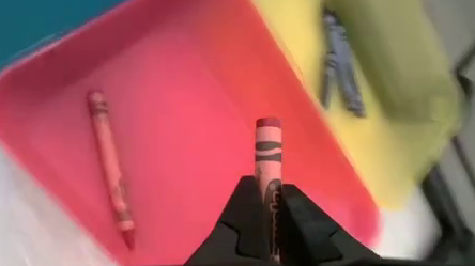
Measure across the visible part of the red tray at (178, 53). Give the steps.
Physical span ~ 13.9 cm
Edge pixels: (80, 222), (302, 87)
Span in the image = sqrt((302 - 80)**2 + (222 - 87)**2) = 260 px
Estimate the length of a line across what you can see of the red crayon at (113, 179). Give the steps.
Physical span ~ 8.7 cm
Edge pixels: (94, 91), (129, 247)
Span in the image = sqrt((129 - 94)**2 + (247 - 91)**2) = 160 px
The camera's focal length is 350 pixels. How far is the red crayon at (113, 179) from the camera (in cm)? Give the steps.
Depth = focal length * physical span / span in the image = 350 * 8.7 / 160 = 19.0 cm
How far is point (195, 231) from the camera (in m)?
0.212
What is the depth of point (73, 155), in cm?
18.2
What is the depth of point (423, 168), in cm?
23.5
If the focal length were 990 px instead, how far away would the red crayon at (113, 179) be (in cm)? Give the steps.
Depth = focal length * physical span / span in the image = 990 * 8.7 / 160 = 53.8 cm
